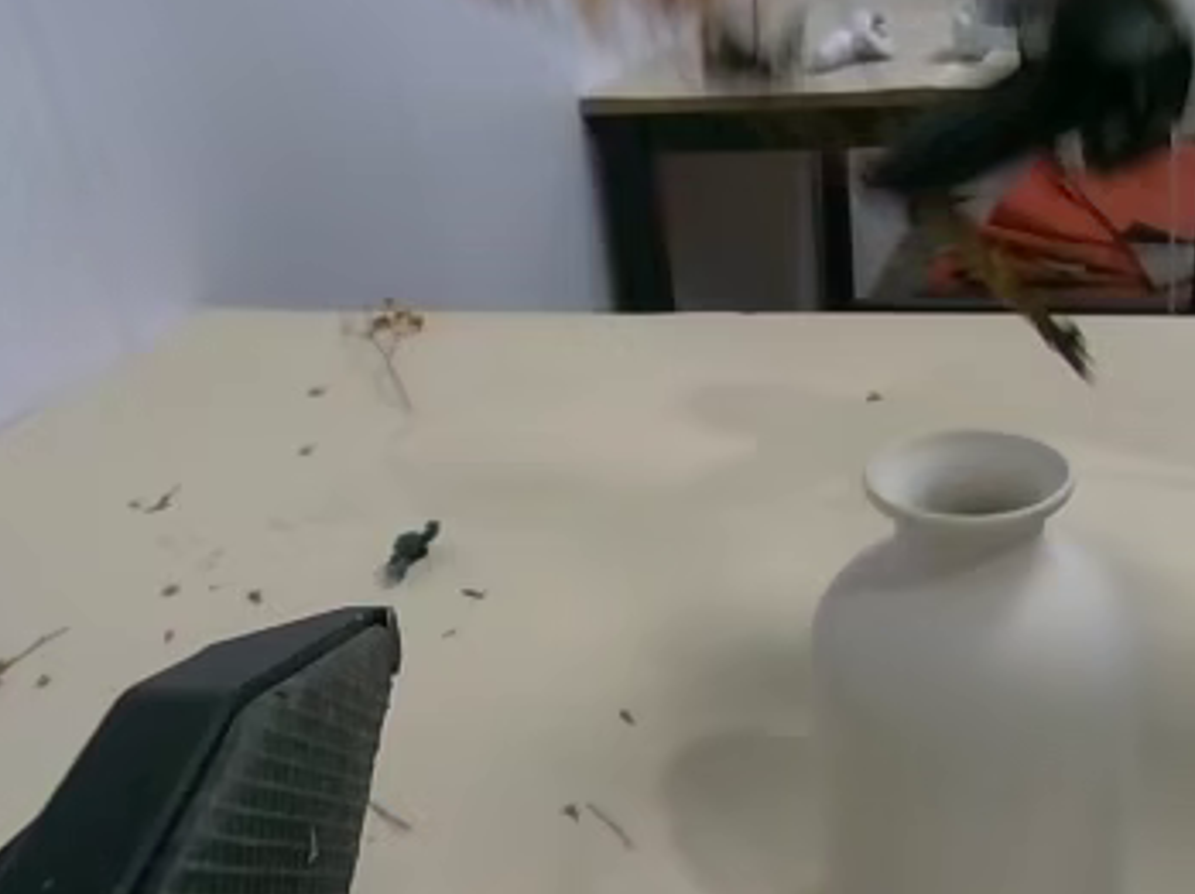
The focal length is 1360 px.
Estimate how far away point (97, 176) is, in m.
0.764
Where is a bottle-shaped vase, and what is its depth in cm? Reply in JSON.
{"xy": [963, 745], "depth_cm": 28.3}
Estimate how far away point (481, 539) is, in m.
0.573
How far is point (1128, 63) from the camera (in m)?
0.361
